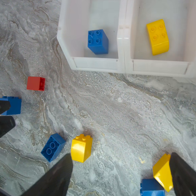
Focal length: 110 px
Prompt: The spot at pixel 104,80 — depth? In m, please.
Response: 0.26 m

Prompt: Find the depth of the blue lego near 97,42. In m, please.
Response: 0.22 m

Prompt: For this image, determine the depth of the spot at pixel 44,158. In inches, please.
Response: 13 in

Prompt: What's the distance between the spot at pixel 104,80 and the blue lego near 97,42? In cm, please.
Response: 8 cm

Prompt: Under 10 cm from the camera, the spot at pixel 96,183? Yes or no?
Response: no

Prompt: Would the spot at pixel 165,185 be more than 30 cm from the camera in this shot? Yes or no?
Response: no

